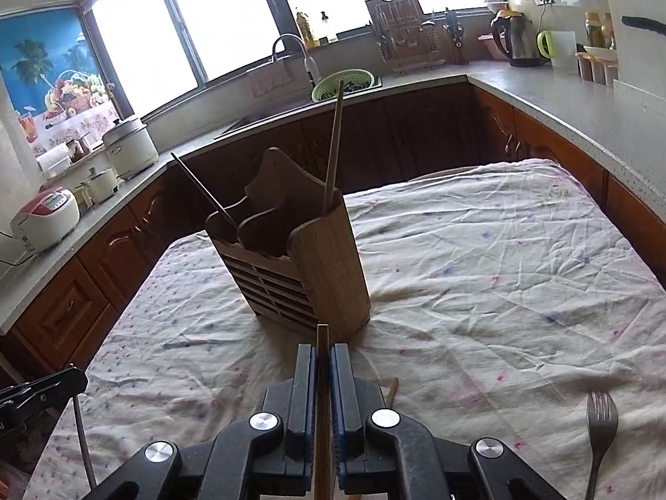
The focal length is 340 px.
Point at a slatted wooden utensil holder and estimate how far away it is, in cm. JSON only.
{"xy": [291, 259], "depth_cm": 26.9}
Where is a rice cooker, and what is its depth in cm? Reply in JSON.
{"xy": [132, 152], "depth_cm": 153.4}
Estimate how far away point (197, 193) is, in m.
1.586
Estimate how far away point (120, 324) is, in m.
0.515
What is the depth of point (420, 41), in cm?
132.0
